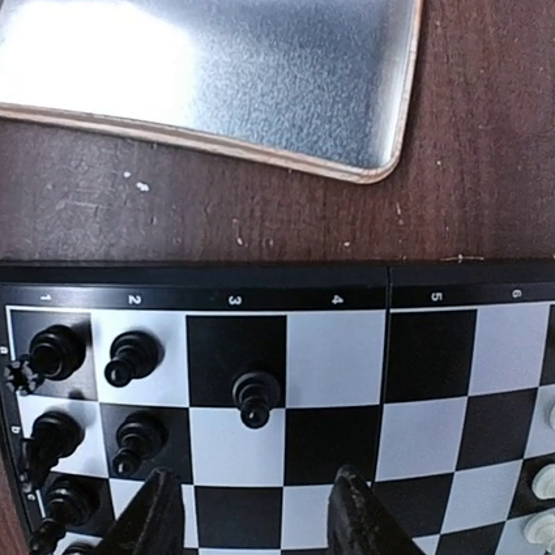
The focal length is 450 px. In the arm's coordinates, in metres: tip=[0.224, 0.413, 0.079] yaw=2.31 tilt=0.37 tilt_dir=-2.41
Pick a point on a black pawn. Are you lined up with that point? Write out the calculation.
Black pawn: pixel (256, 391)
Going straight down, the gripper lands at: (254, 437)
Error right in the image ≈ 0.001 m
Error up in the image ≈ 0.011 m
Image right, in the arm's axes = (cos(yaw), sin(yaw)) = (cos(2.31), sin(2.31)) = (-0.674, 0.739)
Image up, in the arm's axes = (-sin(yaw), cos(yaw)) = (-0.739, -0.674)
Move = error right * image right + error up * image up = 0.001 * (-0.674, 0.739) + 0.011 * (-0.739, -0.674) = (-0.009, -0.007) m
Goal = tip + move = (0.224, 0.413) + (-0.009, -0.007) = (0.215, 0.406) m
Length of the move = sqrt((-0.009)^2 + (-0.007)^2) = 0.011 m
Lined up (within 0.02 m)? 0.011 < 0.02, so yes
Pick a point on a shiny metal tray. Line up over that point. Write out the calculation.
Shiny metal tray: pixel (253, 50)
Going straight down, the gripper lands at: (254, 437)
Error right in the image ≈ 0.003 m
Error up in the image ≈ 0.122 m
Image right, in the arm's axes = (cos(yaw), sin(yaw)) = (cos(2.31), sin(2.31)) = (-0.674, 0.739)
Image up, in the arm's axes = (-sin(yaw), cos(yaw)) = (-0.739, -0.674)
Move = error right * image right + error up * image up = 0.003 * (-0.674, 0.739) + 0.122 * (-0.739, -0.674) = (-0.092, -0.080) m
Goal = tip + move = (0.224, 0.413) + (-0.092, -0.080) = (0.132, 0.333) m
Length of the move = sqrt((-0.092)^2 + (-0.080)^2) = 0.122 m
Lined up already (within 0.02 m)? 0.122 >= 0.02, so no
